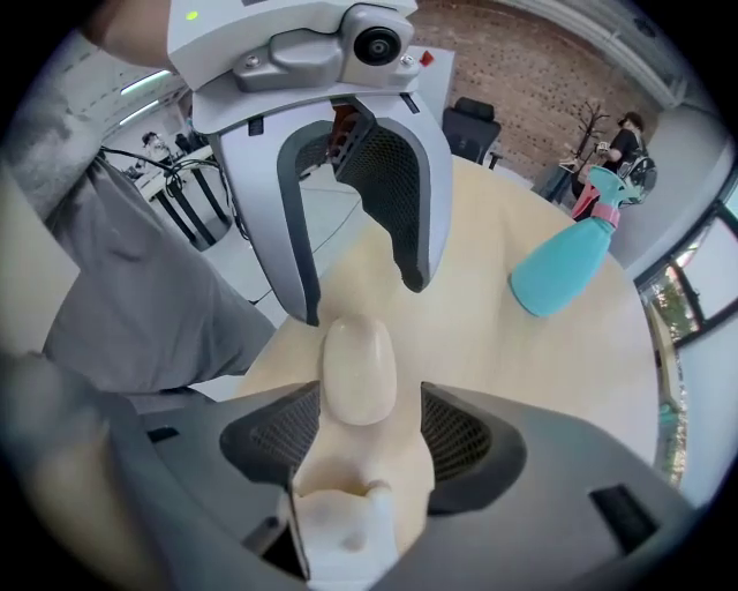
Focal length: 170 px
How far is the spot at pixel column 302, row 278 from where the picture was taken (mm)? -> 103 millimeters.
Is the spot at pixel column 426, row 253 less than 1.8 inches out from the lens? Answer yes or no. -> No.
